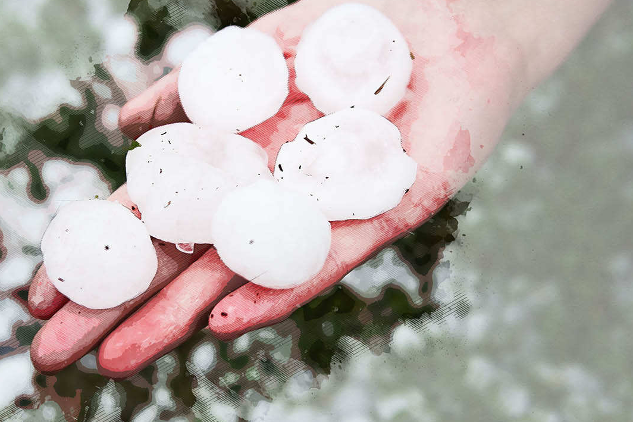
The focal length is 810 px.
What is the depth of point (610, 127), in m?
0.345
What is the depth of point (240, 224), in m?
0.263
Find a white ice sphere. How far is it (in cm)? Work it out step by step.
Location: (189, 177)
Edge pixels: (136, 204), (256, 144)
Size in pixels = sqrt((256 - 136)^2 + (204 - 144)^2) = 134 px
Actual size: about 4.6 cm
Distance from the camera = focal length * actual size / size in pixels = 810 * 4.6 / 134 = 27.8 cm
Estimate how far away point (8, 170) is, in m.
0.343
